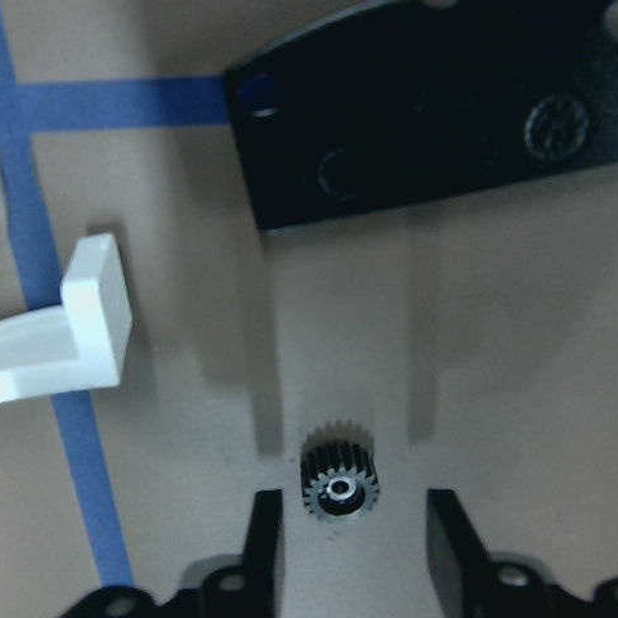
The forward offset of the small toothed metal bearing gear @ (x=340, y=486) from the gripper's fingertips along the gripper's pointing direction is 0.7 centimeters.
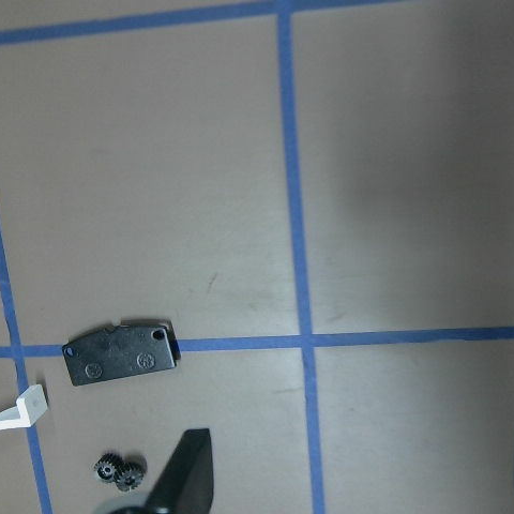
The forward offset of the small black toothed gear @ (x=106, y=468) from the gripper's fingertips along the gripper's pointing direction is 24.0 centimeters.
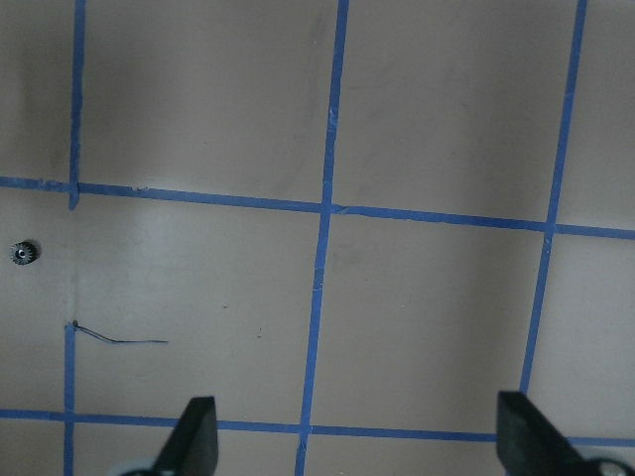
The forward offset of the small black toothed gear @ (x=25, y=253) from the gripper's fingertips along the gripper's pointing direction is 29.0 centimeters.
